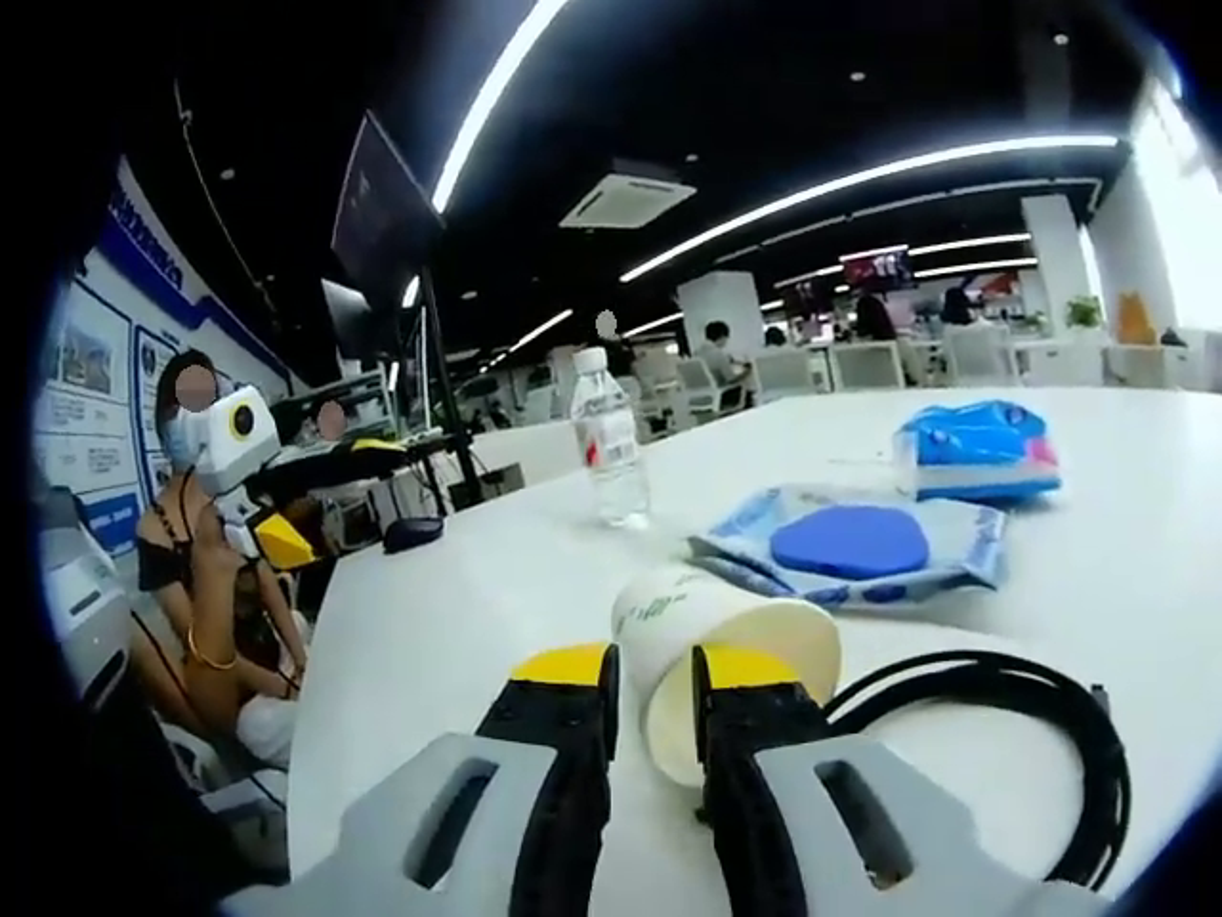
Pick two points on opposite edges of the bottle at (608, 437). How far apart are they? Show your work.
True span ≈ 5.7 cm
Endpoints: (579, 445), (635, 431)
Span in pixels = sqrt((635 - 579)^2 + (445 - 431)^2) = 58 px
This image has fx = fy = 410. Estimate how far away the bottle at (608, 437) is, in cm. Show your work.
Depth = focal length * true span / span in pixels = 410 * 5.7 / 58 = 40.3 cm
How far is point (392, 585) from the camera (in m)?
0.367
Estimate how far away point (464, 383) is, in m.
4.825
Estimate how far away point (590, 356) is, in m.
0.387
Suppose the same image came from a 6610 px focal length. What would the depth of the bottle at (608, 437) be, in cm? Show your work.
Depth = focal length * true span / span in pixels = 6610 * 5.7 / 58 = 649.6 cm
